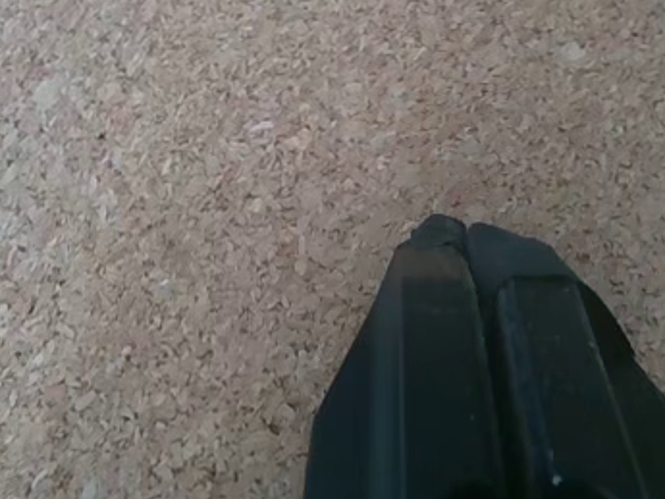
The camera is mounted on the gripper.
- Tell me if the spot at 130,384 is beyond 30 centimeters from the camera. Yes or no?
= no
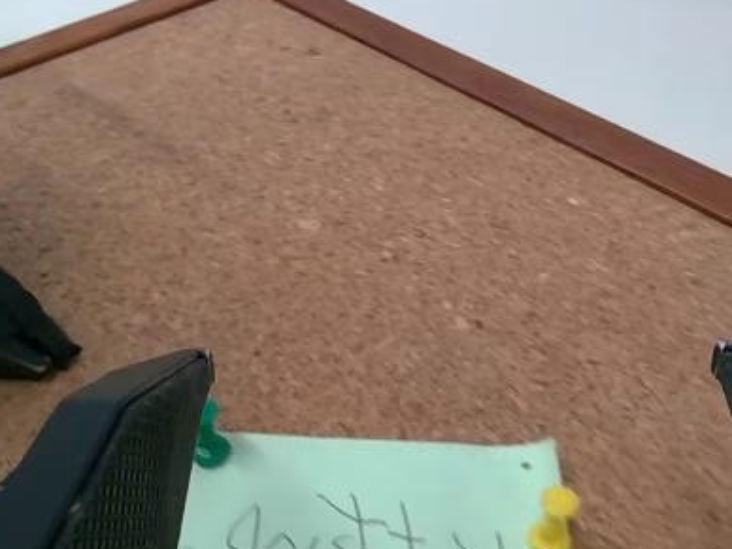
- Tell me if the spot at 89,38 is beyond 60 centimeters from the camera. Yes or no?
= no
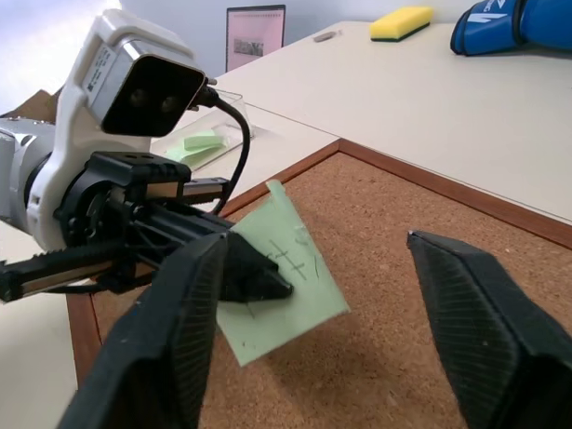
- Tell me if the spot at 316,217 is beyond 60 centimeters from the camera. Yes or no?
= no
